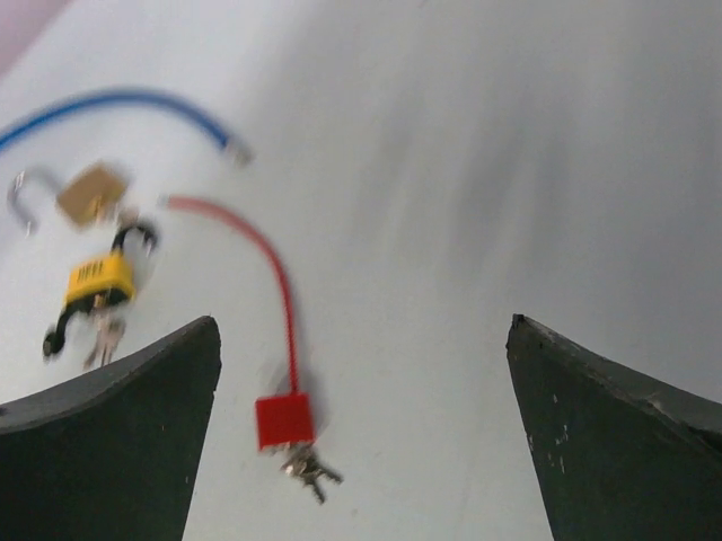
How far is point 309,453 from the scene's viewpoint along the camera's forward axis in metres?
0.301

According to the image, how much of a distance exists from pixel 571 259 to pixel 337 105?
25.1 cm

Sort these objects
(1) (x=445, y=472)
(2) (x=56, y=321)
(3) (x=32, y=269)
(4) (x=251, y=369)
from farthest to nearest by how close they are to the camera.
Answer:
(3) (x=32, y=269) → (2) (x=56, y=321) → (4) (x=251, y=369) → (1) (x=445, y=472)

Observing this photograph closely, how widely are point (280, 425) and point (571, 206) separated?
0.810 feet

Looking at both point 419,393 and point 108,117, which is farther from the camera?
point 108,117

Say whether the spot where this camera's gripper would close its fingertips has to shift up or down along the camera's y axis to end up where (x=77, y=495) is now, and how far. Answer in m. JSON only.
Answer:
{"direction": "down", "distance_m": 0.017}

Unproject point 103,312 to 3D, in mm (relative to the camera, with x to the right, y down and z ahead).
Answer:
(-204, 34, 384)

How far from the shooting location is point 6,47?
678 millimetres

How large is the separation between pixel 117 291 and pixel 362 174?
21.5 centimetres

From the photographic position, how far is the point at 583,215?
13.18 inches

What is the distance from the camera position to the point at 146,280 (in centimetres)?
40.0

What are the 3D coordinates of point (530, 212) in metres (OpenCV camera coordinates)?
(0.122, -0.042, 0.346)

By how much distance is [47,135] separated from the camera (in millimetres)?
533

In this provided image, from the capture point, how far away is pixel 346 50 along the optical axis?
484mm

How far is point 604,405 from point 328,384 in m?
0.245

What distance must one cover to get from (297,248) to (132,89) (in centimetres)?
31.7

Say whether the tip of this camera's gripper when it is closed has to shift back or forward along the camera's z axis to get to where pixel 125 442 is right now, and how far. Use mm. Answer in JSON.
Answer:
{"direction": "back", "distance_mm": 59}

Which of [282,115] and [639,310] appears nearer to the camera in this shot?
[639,310]

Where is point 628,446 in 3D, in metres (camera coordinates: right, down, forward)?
(0.046, 0.030, 0.081)

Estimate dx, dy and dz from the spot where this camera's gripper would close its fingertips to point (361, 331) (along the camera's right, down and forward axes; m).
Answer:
(-0.001, 0.024, 0.183)

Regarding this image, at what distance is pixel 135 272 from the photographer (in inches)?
16.03

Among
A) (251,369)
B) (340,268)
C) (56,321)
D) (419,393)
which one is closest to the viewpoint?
(419,393)

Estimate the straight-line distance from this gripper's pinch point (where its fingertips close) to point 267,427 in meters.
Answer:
0.176

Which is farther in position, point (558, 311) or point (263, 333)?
point (263, 333)

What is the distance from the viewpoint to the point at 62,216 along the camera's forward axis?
46.2 cm

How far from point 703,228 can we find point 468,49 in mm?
253

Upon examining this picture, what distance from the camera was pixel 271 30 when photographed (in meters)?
0.530
